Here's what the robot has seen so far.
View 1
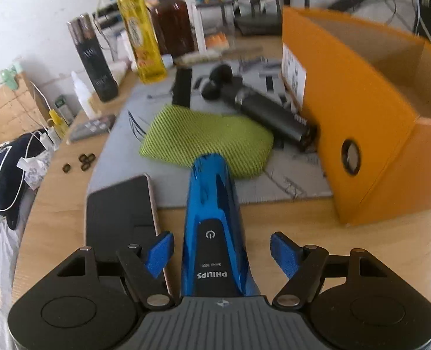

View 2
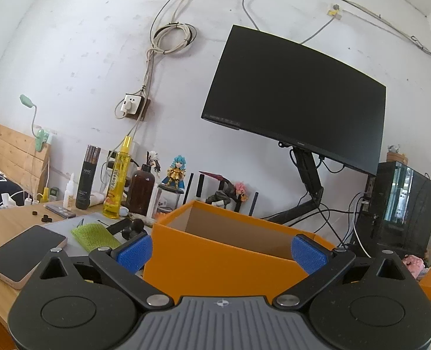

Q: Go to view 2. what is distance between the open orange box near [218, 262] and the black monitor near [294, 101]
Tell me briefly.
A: That's roughly 54.9 centimeters.
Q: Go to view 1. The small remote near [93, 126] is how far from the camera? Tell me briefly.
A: The small remote near [93, 126] sits about 29.8 centimeters away.
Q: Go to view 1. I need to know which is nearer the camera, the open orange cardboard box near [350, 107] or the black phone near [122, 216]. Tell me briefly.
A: The open orange cardboard box is the nearer one.
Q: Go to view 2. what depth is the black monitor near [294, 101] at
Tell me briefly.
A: Roughly 60.1 centimeters from the viewpoint.
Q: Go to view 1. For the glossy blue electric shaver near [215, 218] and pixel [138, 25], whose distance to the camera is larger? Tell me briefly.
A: Pixel [138, 25] is deeper.
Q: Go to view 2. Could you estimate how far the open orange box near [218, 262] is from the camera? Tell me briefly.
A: It's 21.3 centimeters away.
